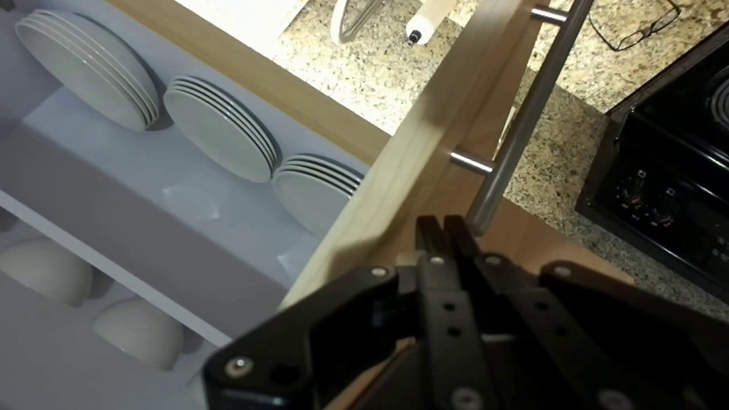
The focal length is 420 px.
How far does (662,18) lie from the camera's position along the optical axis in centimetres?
85.0

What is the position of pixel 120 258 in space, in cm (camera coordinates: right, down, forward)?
(-44.9, 9.6, 76.1)

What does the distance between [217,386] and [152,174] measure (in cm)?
85.1

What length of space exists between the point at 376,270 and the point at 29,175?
3.067ft

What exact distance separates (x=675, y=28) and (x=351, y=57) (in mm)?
684

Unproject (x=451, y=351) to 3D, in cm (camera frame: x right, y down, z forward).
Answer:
(1.7, 2.8, 8.2)

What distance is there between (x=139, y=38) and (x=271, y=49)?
0.35m

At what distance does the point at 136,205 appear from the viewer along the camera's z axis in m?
0.80

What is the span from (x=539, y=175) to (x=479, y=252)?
930 millimetres

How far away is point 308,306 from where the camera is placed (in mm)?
105

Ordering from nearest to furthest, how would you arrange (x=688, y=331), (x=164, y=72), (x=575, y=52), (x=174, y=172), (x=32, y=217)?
(x=688, y=331) < (x=32, y=217) < (x=164, y=72) < (x=174, y=172) < (x=575, y=52)

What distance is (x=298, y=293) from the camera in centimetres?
15.2

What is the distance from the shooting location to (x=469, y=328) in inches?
3.56

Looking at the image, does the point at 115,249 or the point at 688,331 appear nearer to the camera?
the point at 688,331

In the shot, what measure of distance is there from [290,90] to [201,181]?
0.32 metres

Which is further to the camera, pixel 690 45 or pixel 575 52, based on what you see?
pixel 575 52

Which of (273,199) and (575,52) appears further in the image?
(575,52)

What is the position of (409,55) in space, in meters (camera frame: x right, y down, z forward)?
(0.104, -0.373, 1.037)

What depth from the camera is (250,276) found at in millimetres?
785

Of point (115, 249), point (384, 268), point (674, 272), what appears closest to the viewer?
point (384, 268)

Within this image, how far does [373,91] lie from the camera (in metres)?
0.98

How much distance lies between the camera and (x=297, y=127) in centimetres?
63.2

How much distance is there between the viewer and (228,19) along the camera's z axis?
0.97 m
